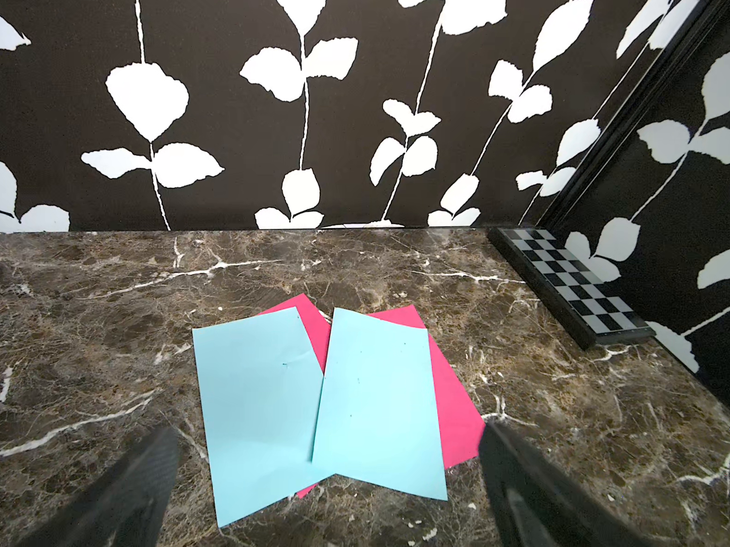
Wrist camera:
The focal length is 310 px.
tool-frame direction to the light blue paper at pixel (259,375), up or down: Down
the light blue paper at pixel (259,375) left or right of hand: Left
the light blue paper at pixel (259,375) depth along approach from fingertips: 0.228 m
